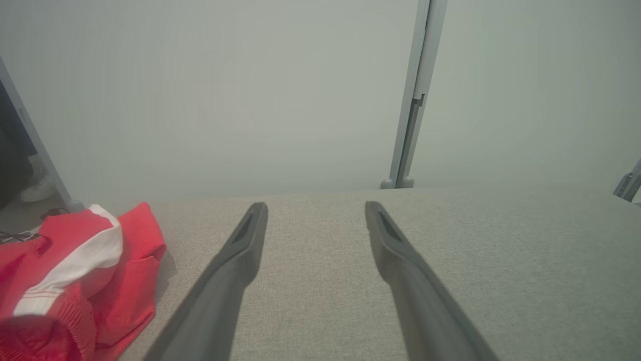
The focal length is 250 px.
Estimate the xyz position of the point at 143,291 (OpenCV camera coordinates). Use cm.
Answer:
(-17.8, 10.0, 24.4)

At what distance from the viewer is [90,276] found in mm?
201

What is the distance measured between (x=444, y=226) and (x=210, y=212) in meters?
0.382

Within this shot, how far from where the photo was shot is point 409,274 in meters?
0.069

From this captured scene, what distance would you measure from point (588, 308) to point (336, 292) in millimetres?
281

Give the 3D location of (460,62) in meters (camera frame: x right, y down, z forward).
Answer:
(0.383, -0.355, 0.655)

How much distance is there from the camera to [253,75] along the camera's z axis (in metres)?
0.601

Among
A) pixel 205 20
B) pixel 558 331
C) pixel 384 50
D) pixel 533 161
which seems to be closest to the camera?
pixel 558 331

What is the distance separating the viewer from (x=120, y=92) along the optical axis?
0.571 meters

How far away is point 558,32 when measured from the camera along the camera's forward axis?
0.636 meters

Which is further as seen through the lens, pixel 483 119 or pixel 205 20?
pixel 483 119

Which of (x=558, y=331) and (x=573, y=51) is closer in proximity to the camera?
(x=558, y=331)

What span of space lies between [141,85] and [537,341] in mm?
827

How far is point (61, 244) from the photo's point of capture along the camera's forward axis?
8.48 inches

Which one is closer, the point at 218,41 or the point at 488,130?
the point at 218,41

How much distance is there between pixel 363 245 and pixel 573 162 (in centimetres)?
103.5

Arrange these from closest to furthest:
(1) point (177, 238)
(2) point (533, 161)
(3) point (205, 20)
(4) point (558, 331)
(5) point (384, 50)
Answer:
(4) point (558, 331)
(1) point (177, 238)
(3) point (205, 20)
(5) point (384, 50)
(2) point (533, 161)

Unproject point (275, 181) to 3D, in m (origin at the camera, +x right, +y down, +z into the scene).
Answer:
(-0.136, -0.033, 0.752)

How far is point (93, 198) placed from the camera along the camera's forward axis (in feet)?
2.267

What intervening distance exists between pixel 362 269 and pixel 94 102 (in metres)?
0.726

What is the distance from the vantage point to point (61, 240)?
222 mm

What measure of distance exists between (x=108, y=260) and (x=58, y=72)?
61.0 centimetres

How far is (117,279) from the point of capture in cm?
22.9
